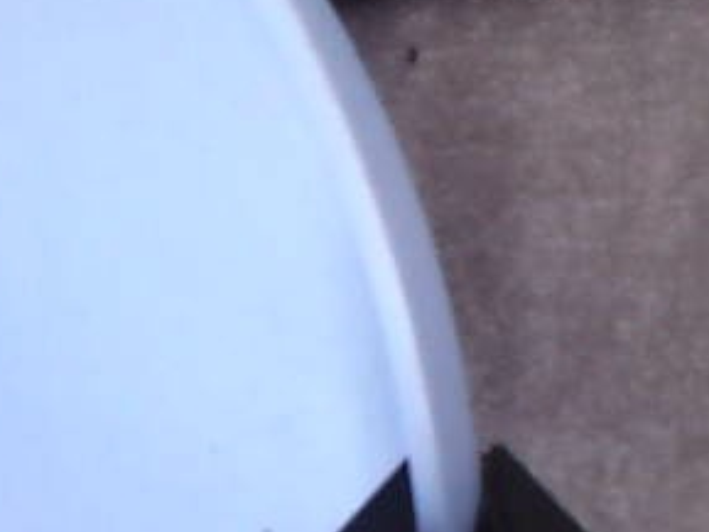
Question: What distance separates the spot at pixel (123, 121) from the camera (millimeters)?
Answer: 157 millimeters from the camera.

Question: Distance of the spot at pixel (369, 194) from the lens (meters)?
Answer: About 0.094 meters from the camera.

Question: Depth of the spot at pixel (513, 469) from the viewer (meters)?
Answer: Maybe 0.119 meters.

